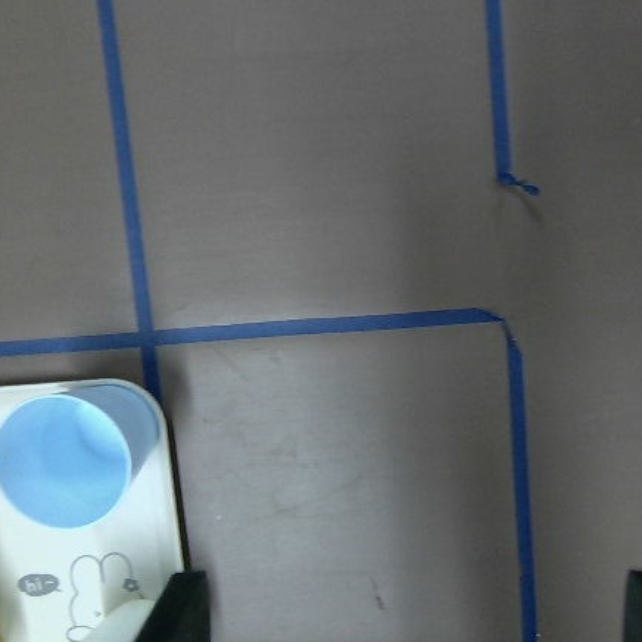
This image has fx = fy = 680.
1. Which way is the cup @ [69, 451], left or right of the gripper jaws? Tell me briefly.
Should be left.
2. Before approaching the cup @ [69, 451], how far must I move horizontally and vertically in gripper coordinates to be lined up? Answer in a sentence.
Shift 20.8 cm left and 4.6 cm down.
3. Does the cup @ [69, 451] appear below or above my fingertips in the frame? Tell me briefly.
In the frame, the cup @ [69, 451] is above the fingertips.
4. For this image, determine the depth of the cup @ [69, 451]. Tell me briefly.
44.0 cm from the camera.
